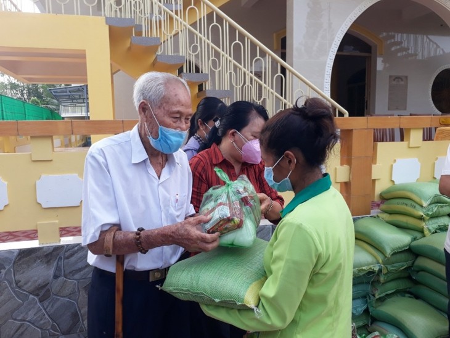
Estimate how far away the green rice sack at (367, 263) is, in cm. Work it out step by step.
Endpoints: (356, 244), (356, 277)
Actual size ~ 23.5 cm
Size in pixels = 277 - 244 = 33 px
Focal length ~ 360 px
Depth = focal length * actual size / size in pixels = 360 * 23.5 / 33 = 256.4 cm
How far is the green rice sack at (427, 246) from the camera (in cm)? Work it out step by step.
Endpoints: (409, 247), (443, 247)
Actual size ~ 23.3 cm
Size in pixels = 443 - 409 = 34 px
Depth = focal length * actual size / size in pixels = 360 * 23.3 / 34 = 246.7 cm
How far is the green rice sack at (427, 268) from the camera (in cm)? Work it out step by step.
Endpoints: (414, 262), (445, 272)
Actual size ~ 23.0 cm
Size in pixels = sqrt((445 - 414)**2 + (272 - 262)**2) = 33 px
Depth = focal length * actual size / size in pixels = 360 * 23.0 / 33 = 250.9 cm
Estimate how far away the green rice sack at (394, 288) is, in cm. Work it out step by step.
Endpoints: (371, 292), (412, 281)
Actual size ~ 32.2 cm
Size in pixels = sqrt((412 - 371)**2 + (292 - 281)**2) = 42 px
Depth = focal length * actual size / size in pixels = 360 * 32.2 / 42 = 276.0 cm
